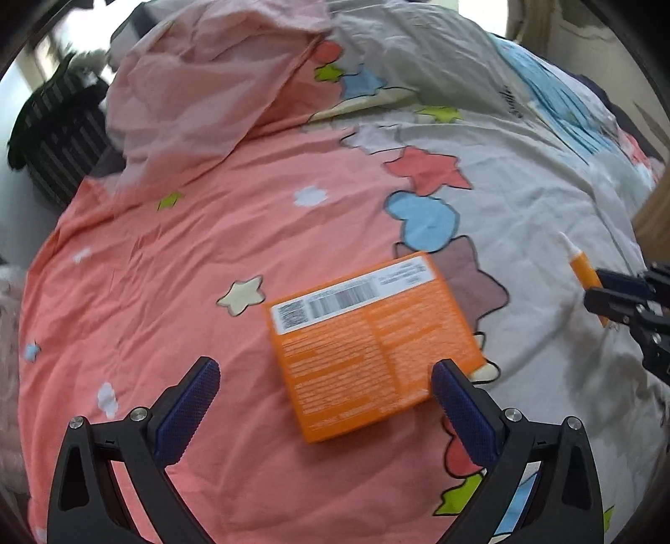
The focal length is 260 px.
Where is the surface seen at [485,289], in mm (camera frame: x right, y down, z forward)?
(108, 2, 150)

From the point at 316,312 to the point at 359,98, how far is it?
0.282 m

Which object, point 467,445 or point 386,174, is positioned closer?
point 467,445

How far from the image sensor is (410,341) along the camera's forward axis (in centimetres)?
11.9

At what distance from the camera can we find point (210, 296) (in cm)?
17.0

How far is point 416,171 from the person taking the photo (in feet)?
0.682

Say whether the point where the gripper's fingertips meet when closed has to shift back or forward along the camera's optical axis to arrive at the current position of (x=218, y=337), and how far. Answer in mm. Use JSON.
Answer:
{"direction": "forward", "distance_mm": 25}

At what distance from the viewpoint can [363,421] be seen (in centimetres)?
10.3

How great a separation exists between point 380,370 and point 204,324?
118 mm

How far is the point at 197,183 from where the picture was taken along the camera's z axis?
0.786 feet

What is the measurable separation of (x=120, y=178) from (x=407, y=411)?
40.9 centimetres

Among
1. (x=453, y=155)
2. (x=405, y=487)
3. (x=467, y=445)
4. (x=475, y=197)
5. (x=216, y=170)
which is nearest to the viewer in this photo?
(x=467, y=445)

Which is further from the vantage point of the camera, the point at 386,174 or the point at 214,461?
the point at 386,174

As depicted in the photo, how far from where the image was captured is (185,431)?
0.072 meters

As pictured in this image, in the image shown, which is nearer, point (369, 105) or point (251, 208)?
point (251, 208)

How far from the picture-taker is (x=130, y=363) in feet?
0.505

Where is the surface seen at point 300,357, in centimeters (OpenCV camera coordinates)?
(-1.2, 3.3, 11.9)

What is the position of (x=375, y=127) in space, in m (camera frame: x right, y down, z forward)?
(0.055, -0.174, 0.239)

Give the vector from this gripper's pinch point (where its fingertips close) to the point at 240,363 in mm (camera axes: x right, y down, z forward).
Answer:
(-51, 11, 15)

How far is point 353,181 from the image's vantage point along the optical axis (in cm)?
20.8

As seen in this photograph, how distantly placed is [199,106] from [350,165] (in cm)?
19.0

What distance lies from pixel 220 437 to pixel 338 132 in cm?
29.4

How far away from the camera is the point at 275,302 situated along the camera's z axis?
0.439 ft

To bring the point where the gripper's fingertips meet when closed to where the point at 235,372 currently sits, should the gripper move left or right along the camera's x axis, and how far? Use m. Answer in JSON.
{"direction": "left", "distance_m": 0.054}

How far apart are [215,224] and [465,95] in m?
0.363

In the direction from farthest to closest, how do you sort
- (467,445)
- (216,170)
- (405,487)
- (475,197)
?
(216,170) → (475,197) → (405,487) → (467,445)

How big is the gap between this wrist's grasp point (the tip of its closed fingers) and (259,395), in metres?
0.046
